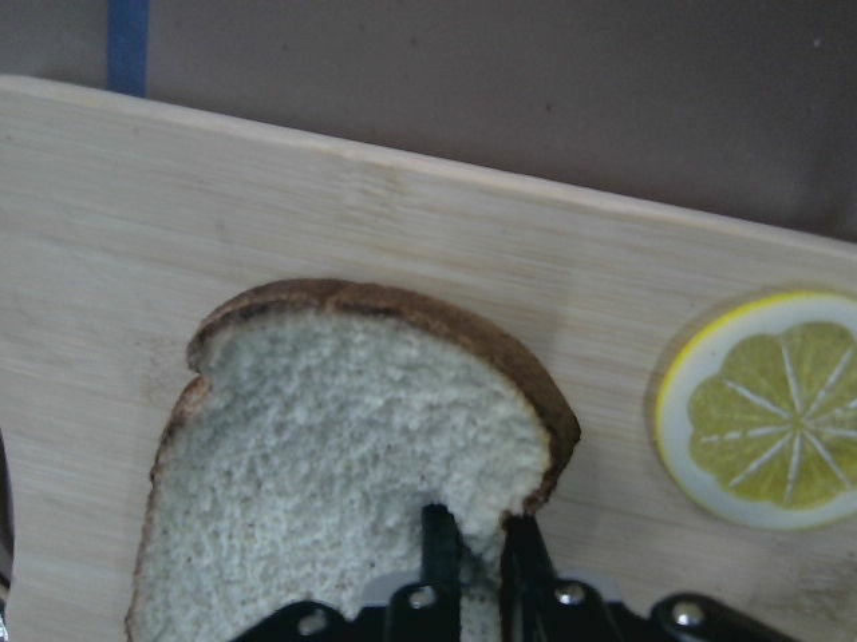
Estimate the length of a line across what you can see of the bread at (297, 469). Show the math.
Physical span ≈ 9.0 cm
Opposite edges: (160, 446), (537, 511)
Span in pixels = √((537 - 160)² + (511 - 446)²) = 383 px
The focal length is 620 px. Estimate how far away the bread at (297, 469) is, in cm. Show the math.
Distance from the camera = focal length × physical span / span in pixels = 620 × 9.0 / 383 = 14.6 cm
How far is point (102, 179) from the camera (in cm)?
14.1
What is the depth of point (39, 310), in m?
0.15
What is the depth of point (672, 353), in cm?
13.9
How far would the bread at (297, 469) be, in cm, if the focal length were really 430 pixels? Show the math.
Distance from the camera = focal length × physical span / span in pixels = 430 × 9.0 / 383 = 10.1 cm
